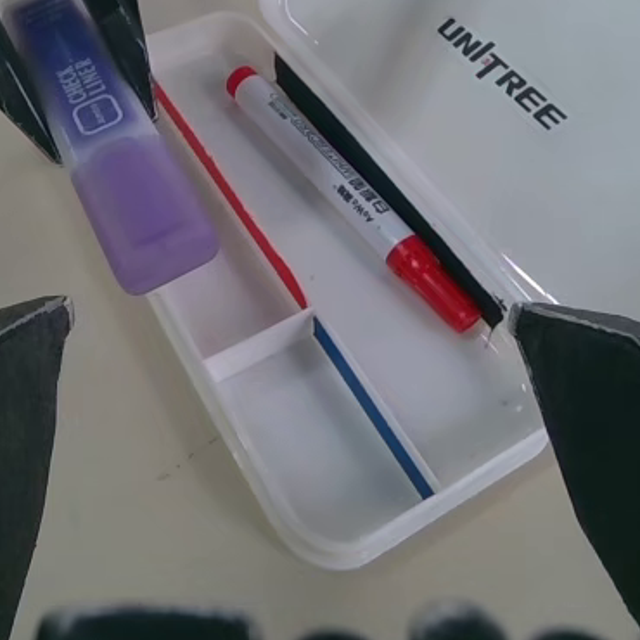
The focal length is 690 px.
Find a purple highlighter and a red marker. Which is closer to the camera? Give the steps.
Purple highlighter: at (147, 215), depth: about 15.9 cm
Red marker: at (362, 206), depth: about 22.2 cm
Depths: 15.9 < 22.2
Closer: purple highlighter
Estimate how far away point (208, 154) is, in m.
0.235
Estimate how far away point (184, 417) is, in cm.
19.7
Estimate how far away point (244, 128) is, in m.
0.255
